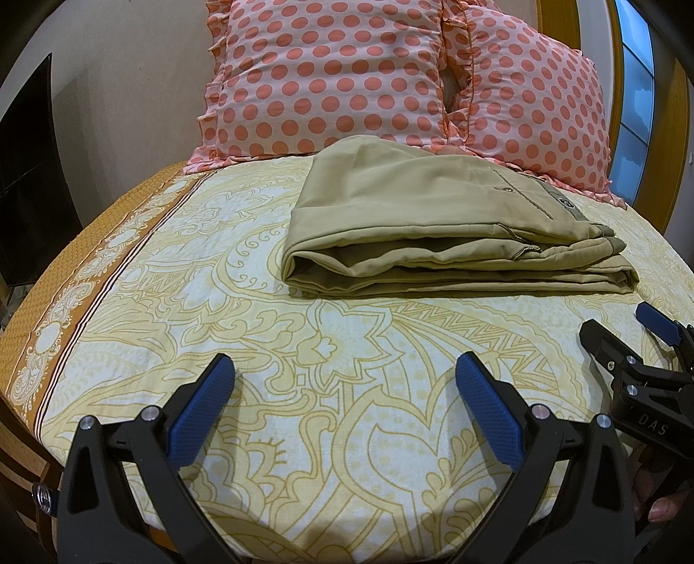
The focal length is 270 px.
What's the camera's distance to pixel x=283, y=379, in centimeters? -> 11.4 cm
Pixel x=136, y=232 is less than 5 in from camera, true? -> no
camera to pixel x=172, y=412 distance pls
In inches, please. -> 2.5 in
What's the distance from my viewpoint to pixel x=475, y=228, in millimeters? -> 143 mm
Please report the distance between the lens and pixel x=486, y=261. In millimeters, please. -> 142 mm
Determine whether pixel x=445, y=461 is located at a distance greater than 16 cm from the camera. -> no
